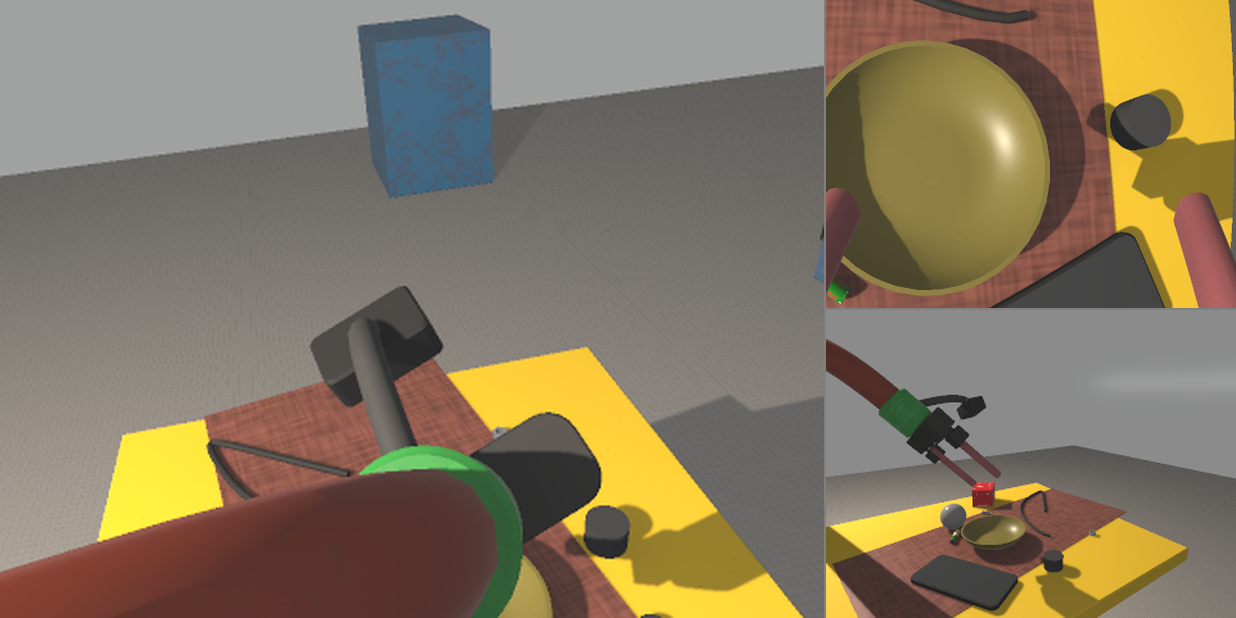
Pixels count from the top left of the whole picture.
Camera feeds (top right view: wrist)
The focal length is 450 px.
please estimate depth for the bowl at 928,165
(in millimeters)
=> 246 millimeters
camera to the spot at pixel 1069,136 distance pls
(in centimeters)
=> 28.3 centimeters
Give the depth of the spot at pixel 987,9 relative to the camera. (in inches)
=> 10.7 inches
